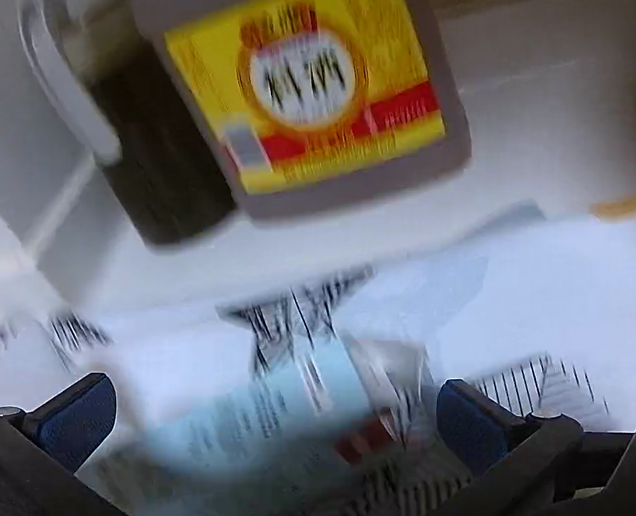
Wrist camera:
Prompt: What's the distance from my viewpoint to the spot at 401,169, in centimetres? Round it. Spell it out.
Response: twenty-seven centimetres

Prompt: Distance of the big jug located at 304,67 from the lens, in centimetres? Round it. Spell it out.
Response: twenty-four centimetres

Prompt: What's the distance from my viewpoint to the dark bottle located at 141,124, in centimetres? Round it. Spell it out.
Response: twenty-seven centimetres

